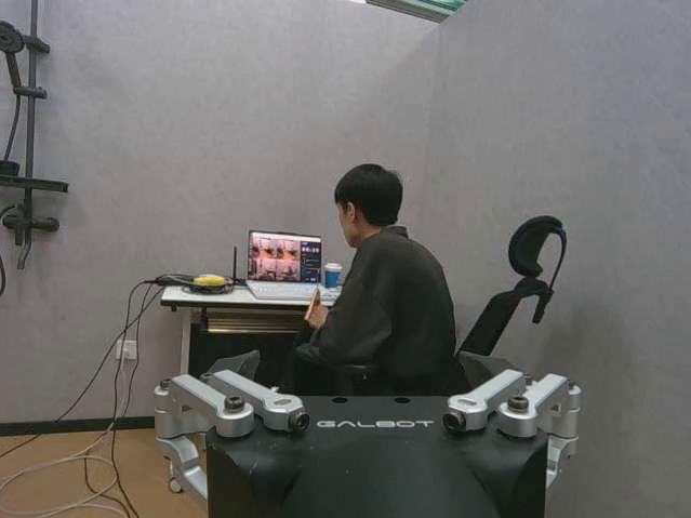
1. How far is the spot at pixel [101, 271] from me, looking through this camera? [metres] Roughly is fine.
Approx. 1.56 metres
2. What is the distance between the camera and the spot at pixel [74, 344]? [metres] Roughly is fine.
Approx. 1.57 metres
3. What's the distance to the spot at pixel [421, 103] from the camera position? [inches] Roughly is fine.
Approx. 74 inches
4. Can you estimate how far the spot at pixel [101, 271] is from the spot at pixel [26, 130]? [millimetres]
Approx. 606 millimetres
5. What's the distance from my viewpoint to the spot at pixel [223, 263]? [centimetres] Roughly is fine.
Approx. 170 centimetres
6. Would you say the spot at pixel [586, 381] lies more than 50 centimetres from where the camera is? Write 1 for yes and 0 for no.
1
